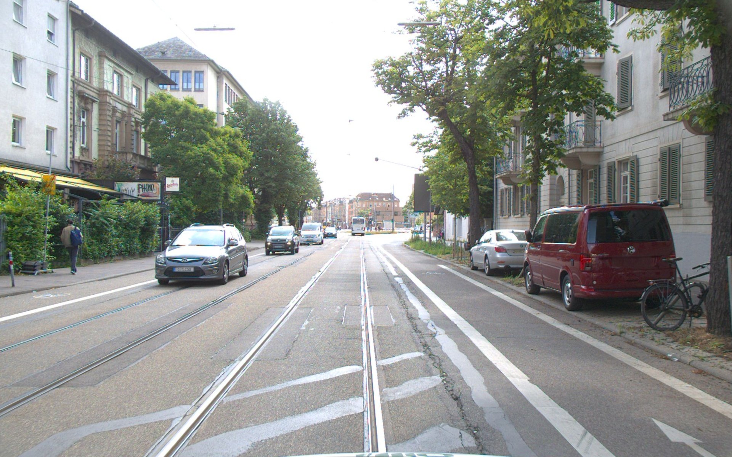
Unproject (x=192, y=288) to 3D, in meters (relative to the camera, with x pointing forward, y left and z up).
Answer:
(15.21, 4.44, -1.49)

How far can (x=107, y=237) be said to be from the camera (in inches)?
1022

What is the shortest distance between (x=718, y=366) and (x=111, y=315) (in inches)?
355

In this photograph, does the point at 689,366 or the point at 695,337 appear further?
the point at 695,337

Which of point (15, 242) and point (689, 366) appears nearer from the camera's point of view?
point (689, 366)

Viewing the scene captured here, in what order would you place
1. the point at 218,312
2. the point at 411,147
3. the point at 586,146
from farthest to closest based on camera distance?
the point at 411,147 > the point at 586,146 > the point at 218,312

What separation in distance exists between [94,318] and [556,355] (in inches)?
282

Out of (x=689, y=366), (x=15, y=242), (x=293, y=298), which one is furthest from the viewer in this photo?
(x=15, y=242)

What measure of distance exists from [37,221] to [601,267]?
17807mm

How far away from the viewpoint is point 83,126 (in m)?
38.2

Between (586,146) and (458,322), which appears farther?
(586,146)

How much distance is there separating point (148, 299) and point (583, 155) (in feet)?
58.1

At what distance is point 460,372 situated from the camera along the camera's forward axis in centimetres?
643

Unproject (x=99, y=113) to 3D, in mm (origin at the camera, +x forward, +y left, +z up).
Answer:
(39578, 17523, 6839)

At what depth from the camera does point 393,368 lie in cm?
677

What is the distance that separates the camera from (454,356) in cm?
731

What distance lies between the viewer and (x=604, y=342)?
8.63 m

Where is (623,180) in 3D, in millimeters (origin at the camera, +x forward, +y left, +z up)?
(22487, -9207, 1542)

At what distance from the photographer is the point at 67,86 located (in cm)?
3482

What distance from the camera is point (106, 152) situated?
130ft

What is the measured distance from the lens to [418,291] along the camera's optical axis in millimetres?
15089

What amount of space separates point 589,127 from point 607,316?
1554cm

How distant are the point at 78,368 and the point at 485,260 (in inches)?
603
